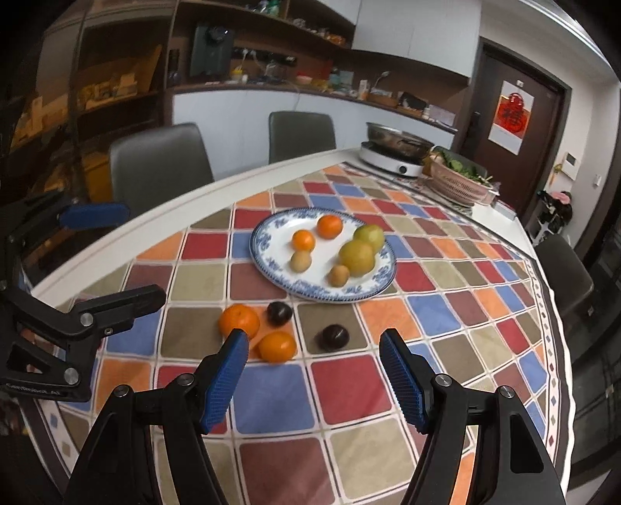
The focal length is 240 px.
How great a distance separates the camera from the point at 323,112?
4.638 ft

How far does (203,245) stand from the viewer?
32.8 centimetres

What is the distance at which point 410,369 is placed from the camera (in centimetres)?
7.7

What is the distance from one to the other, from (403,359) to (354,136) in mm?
2124

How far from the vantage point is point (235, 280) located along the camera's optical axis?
0.289 m

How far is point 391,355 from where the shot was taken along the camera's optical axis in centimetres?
9.3

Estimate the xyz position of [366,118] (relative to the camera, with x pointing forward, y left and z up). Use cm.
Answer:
(169.6, -44.0, 125.1)

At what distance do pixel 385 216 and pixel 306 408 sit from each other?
41.4cm

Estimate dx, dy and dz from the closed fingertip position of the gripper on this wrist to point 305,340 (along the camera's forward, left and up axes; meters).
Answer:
(0.112, 0.011, -0.039)

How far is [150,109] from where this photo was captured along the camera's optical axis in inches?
30.82

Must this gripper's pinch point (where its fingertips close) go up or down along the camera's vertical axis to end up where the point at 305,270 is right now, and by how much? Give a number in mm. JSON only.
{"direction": "up", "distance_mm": 32}

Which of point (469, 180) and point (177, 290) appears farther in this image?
point (469, 180)

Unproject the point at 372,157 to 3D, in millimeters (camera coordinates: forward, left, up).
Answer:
(734, -197, 372)

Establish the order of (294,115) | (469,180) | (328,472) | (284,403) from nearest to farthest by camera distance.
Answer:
(328,472) < (284,403) < (469,180) < (294,115)

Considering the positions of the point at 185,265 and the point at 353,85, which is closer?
the point at 185,265

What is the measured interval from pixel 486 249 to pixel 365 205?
1.070ft

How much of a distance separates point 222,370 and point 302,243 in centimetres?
25.7

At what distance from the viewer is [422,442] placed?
16.5 centimetres

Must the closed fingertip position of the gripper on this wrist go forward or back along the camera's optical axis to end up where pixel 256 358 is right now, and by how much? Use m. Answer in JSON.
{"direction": "forward", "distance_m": 0.087}

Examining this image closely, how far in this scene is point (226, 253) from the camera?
1.059 feet

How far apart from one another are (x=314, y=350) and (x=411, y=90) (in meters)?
2.272

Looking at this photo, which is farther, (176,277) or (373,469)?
(176,277)

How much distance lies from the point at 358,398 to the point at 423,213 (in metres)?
0.494

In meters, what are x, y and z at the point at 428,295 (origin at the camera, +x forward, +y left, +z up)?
(0.321, -0.166, -0.040)

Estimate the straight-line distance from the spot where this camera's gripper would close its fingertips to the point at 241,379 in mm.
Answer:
117

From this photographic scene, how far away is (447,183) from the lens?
2.087ft

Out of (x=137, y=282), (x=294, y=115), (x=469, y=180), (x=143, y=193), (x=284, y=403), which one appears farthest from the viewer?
(x=294, y=115)
